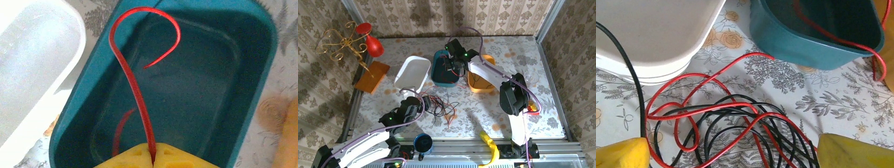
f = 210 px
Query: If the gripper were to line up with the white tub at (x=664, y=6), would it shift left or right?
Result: left
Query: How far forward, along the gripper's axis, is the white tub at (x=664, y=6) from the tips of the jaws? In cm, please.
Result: 19.5
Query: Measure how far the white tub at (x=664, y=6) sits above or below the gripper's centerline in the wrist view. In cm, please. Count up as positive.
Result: 3.1
